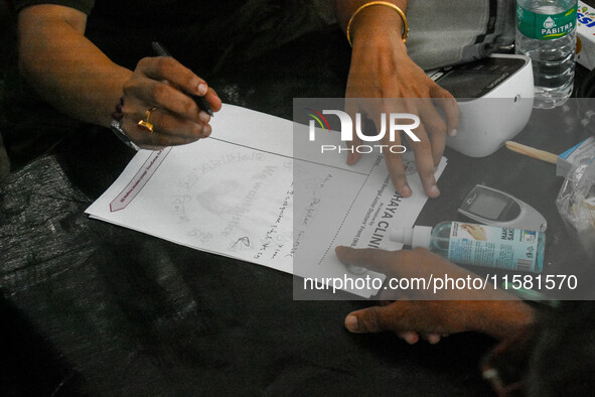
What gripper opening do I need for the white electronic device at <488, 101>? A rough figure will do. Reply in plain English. The width across the white electronic device at <488, 101> works out to 0.10m.
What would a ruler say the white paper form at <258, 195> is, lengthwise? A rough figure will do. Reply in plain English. At full length, the white paper form at <258, 195> measures close to 0.29m.
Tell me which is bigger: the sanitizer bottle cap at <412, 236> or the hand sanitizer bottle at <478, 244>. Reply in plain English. By real-world size, the winner out of the sanitizer bottle cap at <412, 236> and the hand sanitizer bottle at <478, 244> is the hand sanitizer bottle.
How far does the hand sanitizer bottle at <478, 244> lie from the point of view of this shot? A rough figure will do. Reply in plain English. The hand sanitizer bottle at <478, 244> lies at roughly 0.75m from the camera.
